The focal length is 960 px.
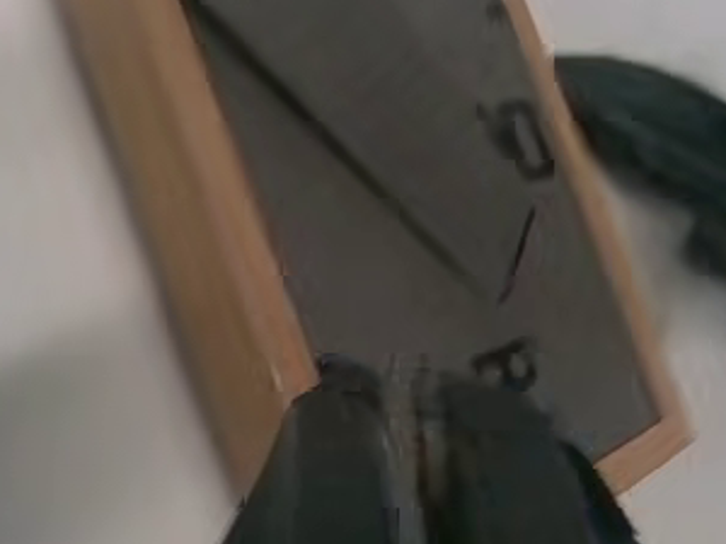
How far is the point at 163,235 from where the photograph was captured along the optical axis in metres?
0.170

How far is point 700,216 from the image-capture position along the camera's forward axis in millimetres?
291

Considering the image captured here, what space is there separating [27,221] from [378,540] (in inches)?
4.50

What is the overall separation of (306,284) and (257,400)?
2.2 centimetres

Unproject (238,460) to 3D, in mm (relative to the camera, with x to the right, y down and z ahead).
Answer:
(-22, 34, 169)

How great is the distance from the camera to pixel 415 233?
0.628 ft

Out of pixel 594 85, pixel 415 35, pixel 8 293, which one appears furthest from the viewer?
pixel 594 85

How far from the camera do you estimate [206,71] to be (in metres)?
0.168

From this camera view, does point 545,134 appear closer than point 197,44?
No

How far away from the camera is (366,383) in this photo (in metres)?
0.093

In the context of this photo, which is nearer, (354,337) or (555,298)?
(354,337)

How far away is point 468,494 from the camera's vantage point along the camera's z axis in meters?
0.074

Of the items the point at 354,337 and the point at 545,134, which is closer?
the point at 354,337

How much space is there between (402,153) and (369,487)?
127 mm

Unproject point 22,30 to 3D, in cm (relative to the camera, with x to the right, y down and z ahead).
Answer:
(-6.2, -4.4, 17.2)

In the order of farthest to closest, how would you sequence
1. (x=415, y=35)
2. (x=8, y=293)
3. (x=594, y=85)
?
(x=594, y=85) > (x=415, y=35) > (x=8, y=293)

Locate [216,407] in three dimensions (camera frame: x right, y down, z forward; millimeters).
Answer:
(-26, 24, 170)

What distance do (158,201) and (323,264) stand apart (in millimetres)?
31

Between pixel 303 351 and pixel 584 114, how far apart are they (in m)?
0.148

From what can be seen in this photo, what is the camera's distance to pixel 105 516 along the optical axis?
157 mm

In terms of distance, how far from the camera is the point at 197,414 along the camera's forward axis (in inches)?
6.89

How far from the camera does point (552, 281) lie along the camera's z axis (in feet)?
0.718

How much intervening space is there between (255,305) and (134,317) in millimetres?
26
